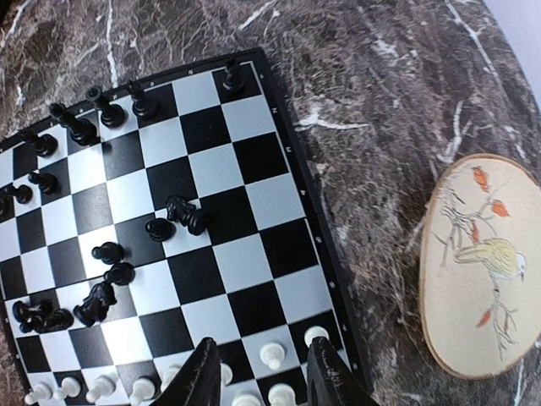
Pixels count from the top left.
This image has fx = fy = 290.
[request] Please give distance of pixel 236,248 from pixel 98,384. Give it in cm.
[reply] 14.2 centimeters
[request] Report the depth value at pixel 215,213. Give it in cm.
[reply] 18.7 centimeters
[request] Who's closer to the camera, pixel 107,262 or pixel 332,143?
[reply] pixel 107,262
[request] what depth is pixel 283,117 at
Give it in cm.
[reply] 20.4 centimeters
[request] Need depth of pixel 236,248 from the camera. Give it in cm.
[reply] 18.4 centimeters
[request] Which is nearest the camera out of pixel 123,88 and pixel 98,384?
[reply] pixel 98,384
